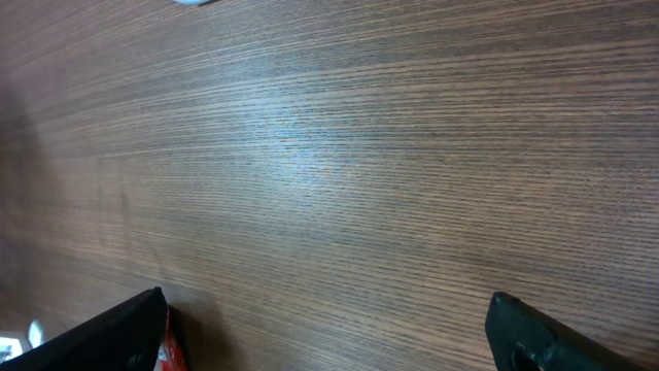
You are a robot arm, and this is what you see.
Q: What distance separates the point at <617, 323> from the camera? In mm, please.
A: 138
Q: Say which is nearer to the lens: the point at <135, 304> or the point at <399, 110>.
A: point at <135, 304>
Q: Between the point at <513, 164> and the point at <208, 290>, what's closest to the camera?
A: point at <513, 164>
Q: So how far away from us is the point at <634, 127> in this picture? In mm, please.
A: 131
